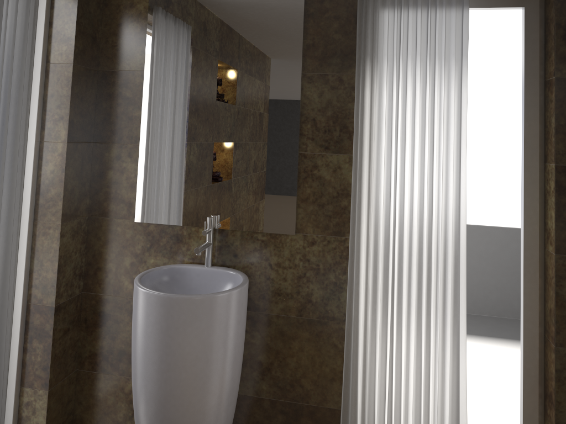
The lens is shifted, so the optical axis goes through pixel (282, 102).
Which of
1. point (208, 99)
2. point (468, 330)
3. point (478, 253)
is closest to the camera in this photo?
point (208, 99)

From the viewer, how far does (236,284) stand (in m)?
2.04

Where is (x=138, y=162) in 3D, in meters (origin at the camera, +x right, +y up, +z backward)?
(-0.69, -0.29, -2.27)

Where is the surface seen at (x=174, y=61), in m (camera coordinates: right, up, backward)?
(-0.52, 0.19, -2.28)

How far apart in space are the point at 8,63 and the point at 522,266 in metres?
2.20

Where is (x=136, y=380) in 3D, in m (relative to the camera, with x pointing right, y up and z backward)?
(-0.55, -1.05, -1.79)

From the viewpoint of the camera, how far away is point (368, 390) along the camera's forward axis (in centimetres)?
195

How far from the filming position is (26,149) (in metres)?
2.16

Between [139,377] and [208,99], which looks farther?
[208,99]

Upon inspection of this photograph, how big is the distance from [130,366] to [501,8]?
2347 mm

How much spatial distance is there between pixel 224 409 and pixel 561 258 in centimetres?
144

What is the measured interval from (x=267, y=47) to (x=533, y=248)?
4.71 feet

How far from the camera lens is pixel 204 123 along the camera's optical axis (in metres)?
2.22

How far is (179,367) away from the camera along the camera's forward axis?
1.72 meters

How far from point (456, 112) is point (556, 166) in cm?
45

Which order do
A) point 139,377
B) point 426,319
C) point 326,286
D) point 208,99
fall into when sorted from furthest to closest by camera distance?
1. point 208,99
2. point 326,286
3. point 426,319
4. point 139,377

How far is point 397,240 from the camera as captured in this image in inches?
79.1

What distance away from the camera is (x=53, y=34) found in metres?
2.20

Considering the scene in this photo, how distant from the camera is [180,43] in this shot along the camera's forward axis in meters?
2.28

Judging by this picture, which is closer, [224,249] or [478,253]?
[224,249]

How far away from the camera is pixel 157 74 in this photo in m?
2.29

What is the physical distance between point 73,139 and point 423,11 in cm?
166

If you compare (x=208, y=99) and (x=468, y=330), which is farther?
(x=468, y=330)
